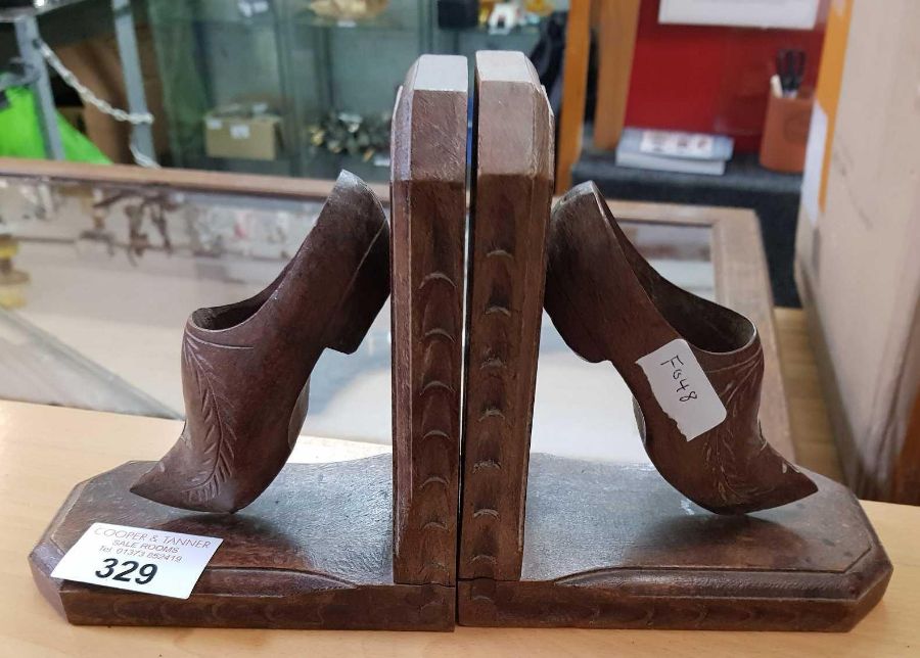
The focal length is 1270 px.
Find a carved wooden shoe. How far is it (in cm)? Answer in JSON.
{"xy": [272, 359], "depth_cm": 39.9}
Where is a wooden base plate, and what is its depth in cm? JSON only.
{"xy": [679, 559], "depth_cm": 42.1}
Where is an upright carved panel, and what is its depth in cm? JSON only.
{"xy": [427, 317], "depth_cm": 36.8}
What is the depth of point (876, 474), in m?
0.500
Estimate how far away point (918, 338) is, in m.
0.465
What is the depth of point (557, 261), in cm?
39.4
